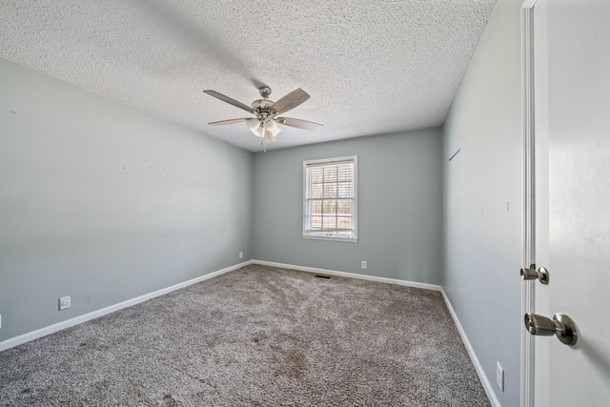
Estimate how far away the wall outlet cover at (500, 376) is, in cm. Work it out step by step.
Endpoints: (499, 363), (499, 388)
Actual size ≈ 14.6 cm
Size in pixels = 388 - 363 = 25 px
Focal length ≈ 220 px
Distance = focal length × actual size / size in pixels = 220 × 14.6 / 25 = 128.5 cm
